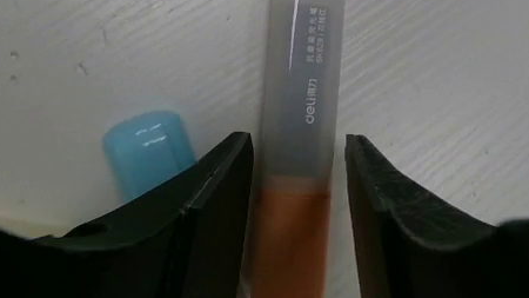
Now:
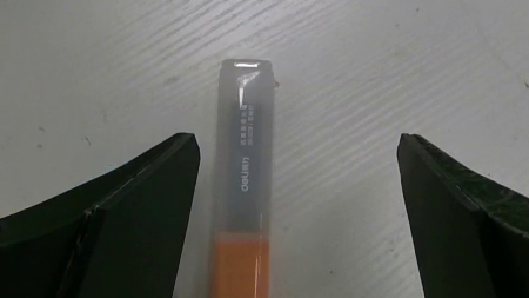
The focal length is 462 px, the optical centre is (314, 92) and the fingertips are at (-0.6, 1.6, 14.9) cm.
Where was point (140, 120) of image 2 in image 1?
[155, 39]
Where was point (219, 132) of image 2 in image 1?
[268, 50]
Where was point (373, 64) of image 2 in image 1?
out of view
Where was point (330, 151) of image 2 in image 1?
[403, 75]
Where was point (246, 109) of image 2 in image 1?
[316, 15]
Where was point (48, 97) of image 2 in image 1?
[19, 8]
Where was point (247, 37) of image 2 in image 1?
out of view
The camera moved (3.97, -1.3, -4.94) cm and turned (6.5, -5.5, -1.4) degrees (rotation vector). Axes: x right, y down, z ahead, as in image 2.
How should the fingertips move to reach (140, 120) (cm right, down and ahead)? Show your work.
In image 1: (155, 39)
Lens distortion: small
Corrected for the turn = (155, 39) rotated by (-6.5, 5.5, 1.4) degrees = (205, 89)
Disparity in x = 205 - 140 = 65 px
Pixels from centre = 205 - 314 = -109 px
Depth = (focal length * move right - pixels from centre * move ahead) / disparity = (462 * 3.97 - (-109) * (-4.94)) / 65 = (1834.14 - 538.46) / 65 = 1295.68 / 65 = 19.9 cm
Right of the camera = (x - centre x) * depth / focal length = (140 - 314) * 19.9 / 462 = -7.5 cm
Down from the camera = (y - centre y) * depth / focal length = (120 - 92) * 19.9 / 462 = 1.2 cm
From the fingertips = (right, down, depth) - fingertips = (-7.5, 1.2, 19.9) - (-0.6, 1.6, 14.9) = (-6.9, -0.4, 5.0) cm
Between the fingers? no
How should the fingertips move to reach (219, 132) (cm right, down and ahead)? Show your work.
In image 1: (268, 50)
Lens distortion: small
Corrected for the turn = (268, 50) rotated by (-6.5, 5.5, 1.4) degrees = (313, 102)
Disparity in x = 313 - 219 = 94 px
Pixels from centre = 313 - 314 = -1 px
Depth = (focal length * move right - pixels from centre * move ahead) / disparity = (462 * 3.97 - (-1) * (-4.94)) / 94 = (1834.14 - 4.94) / 94 = 1829.2 / 94 = 19.5 cm
Right of the camera = (x - centre x) * depth / focal length = (219 - 314) * 19.5 / 462 = -4.0 cm
Down from the camera = (y - centre y) * depth / focal length = (132 - 92) * 19.5 / 462 = 1.7 cm
From the fingertips = (right, down, depth) - fingertips = (-4.0, 1.7, 19.5) - (-0.6, 1.6, 14.9) = (-3.4, 0.1, 4.6) cm
Between the fingers? no
